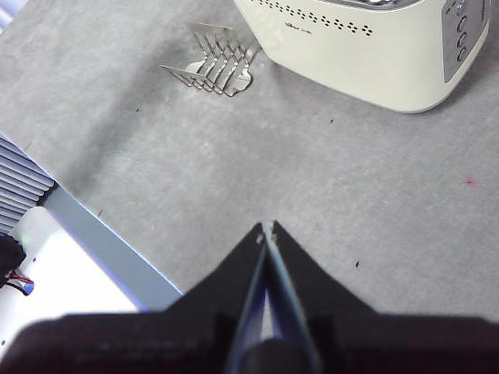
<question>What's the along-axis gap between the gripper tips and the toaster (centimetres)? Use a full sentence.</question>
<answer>The fingertips would draw level with the toaster after a forward move of 23.0 centimeters.</answer>
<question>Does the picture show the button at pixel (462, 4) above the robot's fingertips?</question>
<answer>Yes.</answer>
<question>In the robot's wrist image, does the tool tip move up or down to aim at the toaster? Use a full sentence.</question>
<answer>In image space, the end effector points at the toaster after moving up.</answer>
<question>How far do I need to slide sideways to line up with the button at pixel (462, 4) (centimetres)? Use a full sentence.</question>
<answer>The left/right displacement of the button at pixel (462, 4) relative to the tool tip is 15.5 centimeters to the right.</answer>
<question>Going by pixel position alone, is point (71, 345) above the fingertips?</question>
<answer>No.</answer>
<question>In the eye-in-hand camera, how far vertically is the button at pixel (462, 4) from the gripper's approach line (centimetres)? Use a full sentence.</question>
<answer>Relative to where the jaws point in the wrist view, the button at pixel (462, 4) is 6.4 centimeters up.</answer>
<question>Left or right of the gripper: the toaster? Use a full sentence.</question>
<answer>The side of the gripper that the toaster is on is the right.</answer>
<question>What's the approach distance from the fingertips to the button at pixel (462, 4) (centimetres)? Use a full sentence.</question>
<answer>Only counting the approach direction, the button at pixel (462, 4) is forward of the fingertip plane by 24.5 centimeters.</answer>
